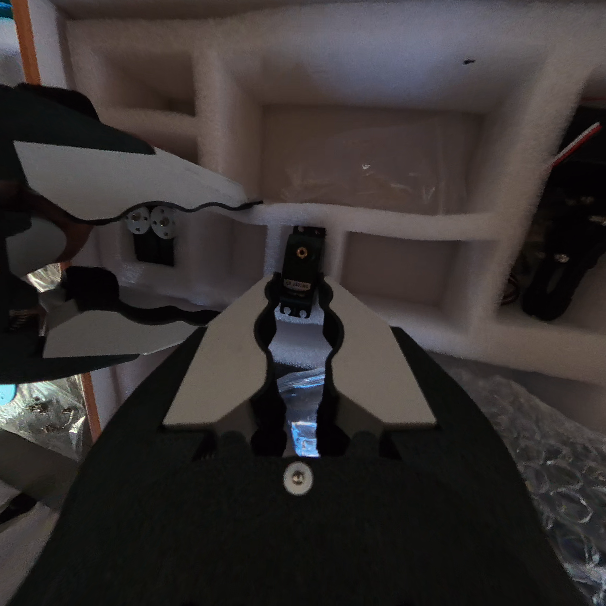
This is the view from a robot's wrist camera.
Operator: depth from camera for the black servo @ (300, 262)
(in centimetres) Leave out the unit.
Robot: 13.8
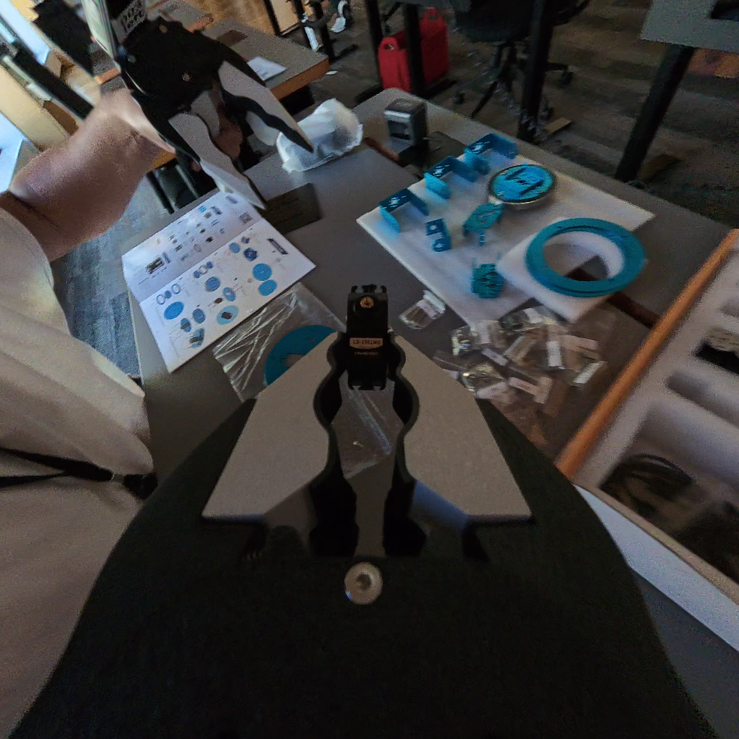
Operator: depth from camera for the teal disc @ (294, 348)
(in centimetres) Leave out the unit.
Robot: 44.5
